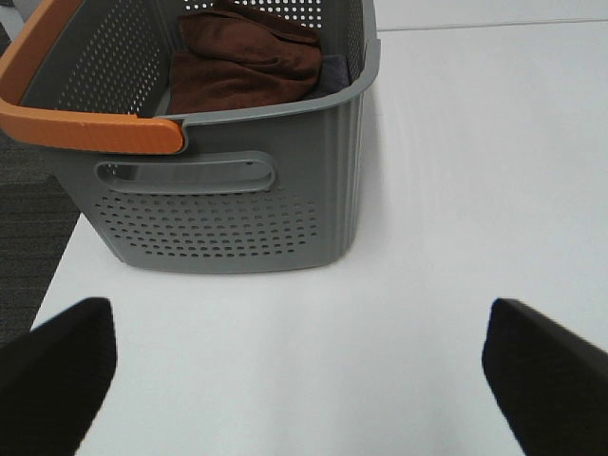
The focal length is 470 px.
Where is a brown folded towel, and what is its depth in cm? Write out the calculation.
Position in the image: (245, 59)
Edge pixels: (172, 57), (322, 57)
Size in the image = 322 − 172 = 150 px
Physical size ≈ 18.7 cm
Depth = focal length × physical size ÷ size in the image = 470 × 18.7 ÷ 150 = 58.6 cm
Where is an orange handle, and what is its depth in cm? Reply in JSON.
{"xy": [57, 114], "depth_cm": 28.0}
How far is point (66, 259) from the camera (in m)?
0.459
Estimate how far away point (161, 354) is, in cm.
39.0
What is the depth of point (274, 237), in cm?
37.5
